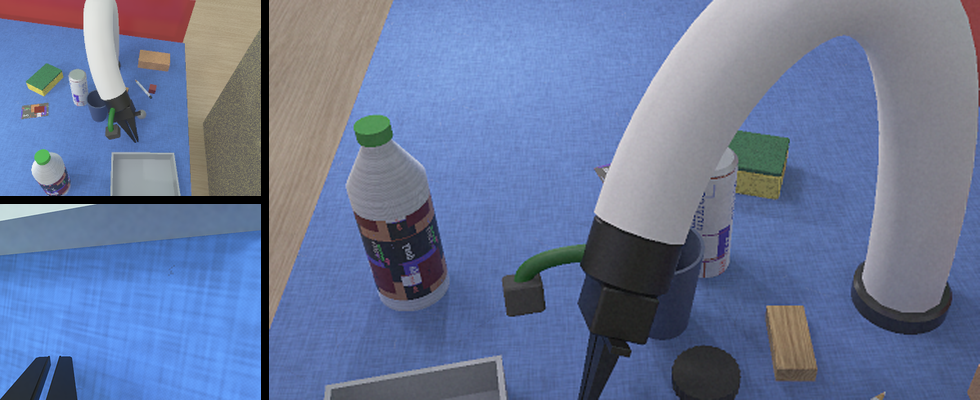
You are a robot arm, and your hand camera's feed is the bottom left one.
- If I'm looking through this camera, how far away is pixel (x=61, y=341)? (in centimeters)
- ~11.8 centimeters.
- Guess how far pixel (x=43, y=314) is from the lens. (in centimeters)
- ~12.2 centimeters.
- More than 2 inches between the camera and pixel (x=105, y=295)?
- Yes.
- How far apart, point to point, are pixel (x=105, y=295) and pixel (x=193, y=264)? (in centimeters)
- ~3.7 centimeters.
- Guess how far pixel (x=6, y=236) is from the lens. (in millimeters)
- ~97 millimeters.
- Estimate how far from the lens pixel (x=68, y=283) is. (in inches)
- ~4.6 inches.
